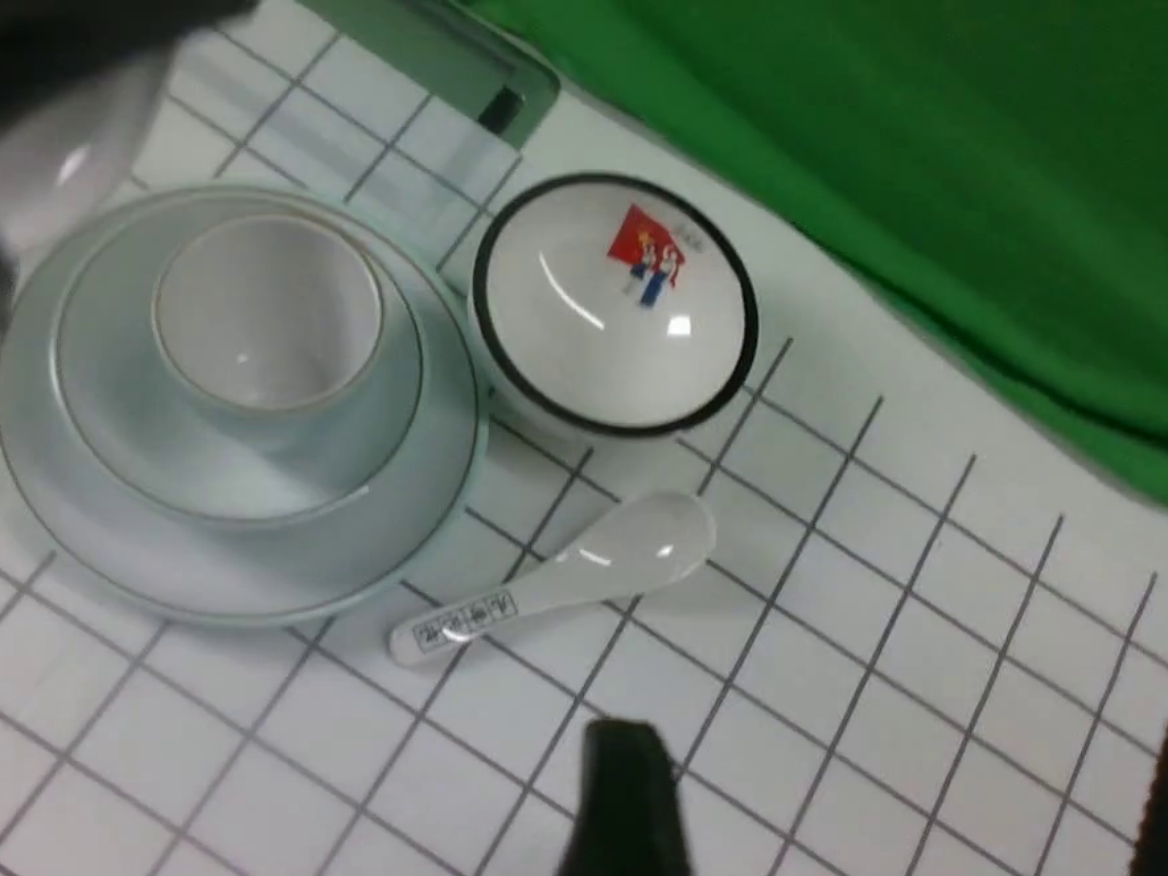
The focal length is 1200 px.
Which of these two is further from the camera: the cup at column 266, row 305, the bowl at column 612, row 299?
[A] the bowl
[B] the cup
A
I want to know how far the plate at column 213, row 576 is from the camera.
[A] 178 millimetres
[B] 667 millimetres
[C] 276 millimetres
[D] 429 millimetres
D
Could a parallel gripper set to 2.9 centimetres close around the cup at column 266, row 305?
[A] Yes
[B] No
B
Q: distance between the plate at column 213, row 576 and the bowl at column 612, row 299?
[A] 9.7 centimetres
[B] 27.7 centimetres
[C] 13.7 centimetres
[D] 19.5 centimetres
D
